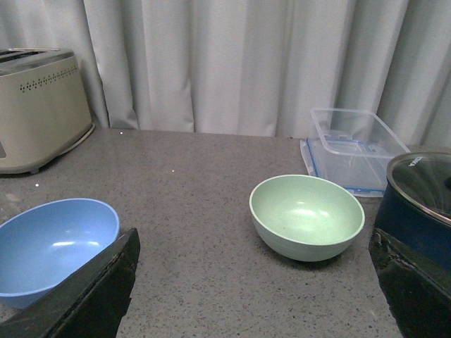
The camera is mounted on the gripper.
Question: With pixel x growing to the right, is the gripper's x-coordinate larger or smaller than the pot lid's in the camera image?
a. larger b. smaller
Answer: b

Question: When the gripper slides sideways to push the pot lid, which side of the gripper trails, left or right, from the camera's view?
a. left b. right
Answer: a

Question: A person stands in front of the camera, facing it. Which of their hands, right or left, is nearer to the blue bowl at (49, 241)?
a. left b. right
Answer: b

